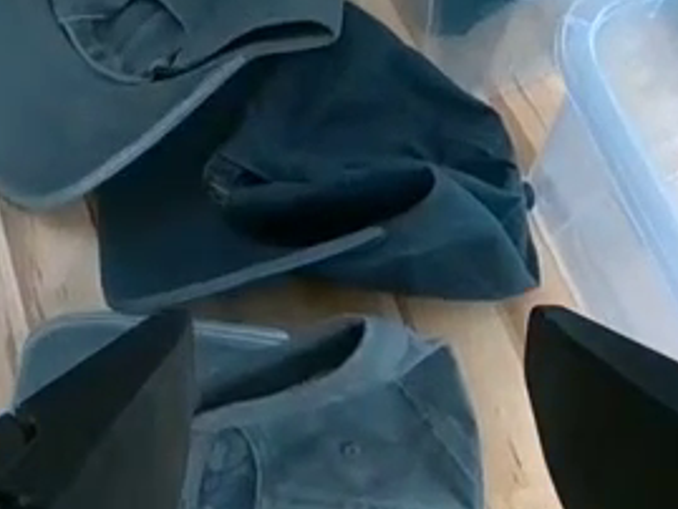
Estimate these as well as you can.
Between the surface at (623, 316) and the surface at (573, 462), the object deeper in the scene is the surface at (623, 316).
Looking at the surface at (6, 354) and the surface at (424, 253), the camera sits closer to the surface at (424, 253).
Out of the surface at (482, 114) and the surface at (165, 490), the one further from the camera is the surface at (482, 114).
The distance from the camera to the surface at (1, 240) is 41.4 cm.
